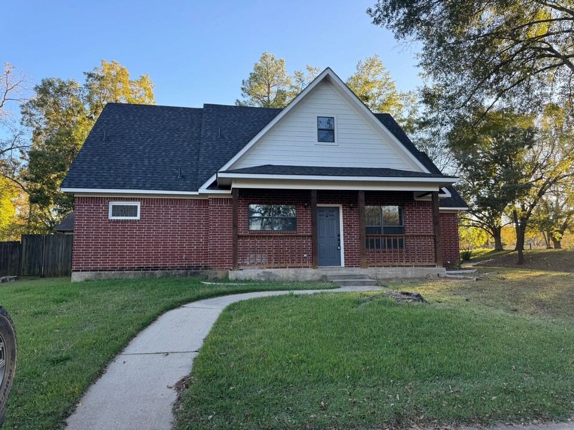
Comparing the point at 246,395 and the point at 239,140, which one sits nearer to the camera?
the point at 246,395

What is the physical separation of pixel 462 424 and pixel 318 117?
10.9m

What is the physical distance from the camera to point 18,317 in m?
5.86

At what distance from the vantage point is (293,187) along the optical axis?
35.1 ft

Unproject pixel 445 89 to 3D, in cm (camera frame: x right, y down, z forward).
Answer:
(529, -419, 1163)

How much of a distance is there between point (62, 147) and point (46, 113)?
463 centimetres

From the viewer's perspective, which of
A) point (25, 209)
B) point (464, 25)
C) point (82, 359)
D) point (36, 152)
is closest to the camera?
point (82, 359)

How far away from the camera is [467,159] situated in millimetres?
22141

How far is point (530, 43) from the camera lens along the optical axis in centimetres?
1030

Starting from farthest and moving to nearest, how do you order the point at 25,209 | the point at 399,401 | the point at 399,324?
1. the point at 25,209
2. the point at 399,324
3. the point at 399,401

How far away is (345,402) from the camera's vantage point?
2.93 meters

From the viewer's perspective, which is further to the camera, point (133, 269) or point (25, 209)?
point (25, 209)

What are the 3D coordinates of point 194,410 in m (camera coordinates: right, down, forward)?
(-0.75, 1.59, 2.82)

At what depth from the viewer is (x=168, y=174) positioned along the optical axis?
12.0 metres

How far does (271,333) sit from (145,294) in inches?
171

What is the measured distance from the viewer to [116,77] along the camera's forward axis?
1029 inches

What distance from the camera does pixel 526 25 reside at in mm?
10133

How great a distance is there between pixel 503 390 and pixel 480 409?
1.61 ft

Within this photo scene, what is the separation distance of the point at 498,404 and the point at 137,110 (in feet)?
50.1

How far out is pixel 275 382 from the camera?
3273mm

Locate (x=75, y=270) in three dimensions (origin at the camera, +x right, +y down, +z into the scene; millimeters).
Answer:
(-6594, 1744, 10859)

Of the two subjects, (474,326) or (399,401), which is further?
(474,326)

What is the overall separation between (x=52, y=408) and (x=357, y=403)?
253cm
